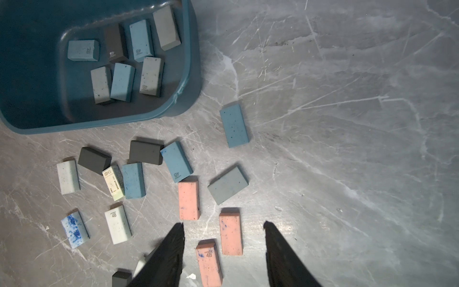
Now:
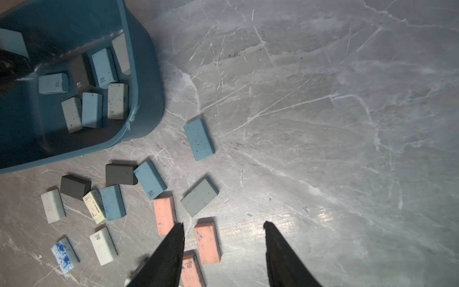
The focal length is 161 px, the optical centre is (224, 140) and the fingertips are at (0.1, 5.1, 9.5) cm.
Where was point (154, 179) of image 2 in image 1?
[181, 162]
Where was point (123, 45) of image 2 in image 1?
[167, 18]
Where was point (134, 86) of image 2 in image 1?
[186, 61]
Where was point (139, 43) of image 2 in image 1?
[190, 17]
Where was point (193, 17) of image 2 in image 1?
out of view
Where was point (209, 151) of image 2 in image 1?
[244, 139]
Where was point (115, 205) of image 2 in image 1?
[136, 183]
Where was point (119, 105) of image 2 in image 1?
[153, 80]
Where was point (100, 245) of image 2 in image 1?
[114, 223]
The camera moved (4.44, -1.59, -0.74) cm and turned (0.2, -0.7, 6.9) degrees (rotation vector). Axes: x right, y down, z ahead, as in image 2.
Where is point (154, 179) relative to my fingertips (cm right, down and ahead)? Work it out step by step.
Same point in image 1: (181, 162)
Lens distortion: small
With the camera's turn undone = (181, 162) rotated by (-0.2, 0.7, -6.9) degrees = (186, 167)
Shift in x = 186 - 154 = 32 px
Pixels from centre = 186 - 224 = -38 px
Depth = (focal length · move right - pixels from centre · move ahead) / shift = (161 · 4.44 - (-38) · (-0.74)) / 32 = (714.84 - 28.12) / 32 = 686.72 / 32 = 21.5 cm
Right of the camera ≈ -9.4 cm
Down from the camera ≈ 4.9 cm
From the fingertips = (right, down, depth) - fingertips = (-9.4, 4.9, 21.5) - (0.1, 5.1, 9.5) = (-9.5, -0.2, 12.0) cm
Between the fingers? no
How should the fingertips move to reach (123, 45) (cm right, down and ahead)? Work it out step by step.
Same point in image 1: (167, 18)
Lens distortion: small
With the camera's turn undone = (167, 18) rotated by (-0.2, 0.7, -6.9) degrees = (155, 27)
Shift in x = 155 - 123 = 32 px
Pixels from centre = 155 - 224 = -69 px
Depth = (focal length · move right - pixels from centre · move ahead) / shift = (161 · 4.44 - (-69) · (-0.74)) / 32 = (714.84 - 51.06) / 32 = 663.78 / 32 = 20.7 cm
Right of the camera ≈ -13.0 cm
Down from the camera ≈ -11.3 cm
From the fingertips = (right, down, depth) - fingertips = (-13.0, -11.3, 20.7) - (0.1, 5.1, 9.5) = (-13.1, -16.4, 11.2) cm
Between the fingers? no
